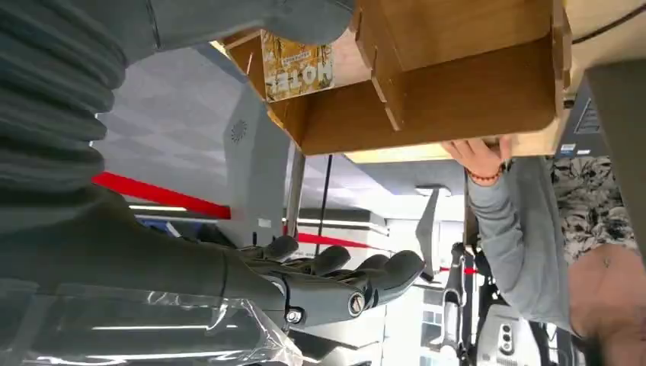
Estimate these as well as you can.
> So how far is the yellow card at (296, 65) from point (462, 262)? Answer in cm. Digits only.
193.9
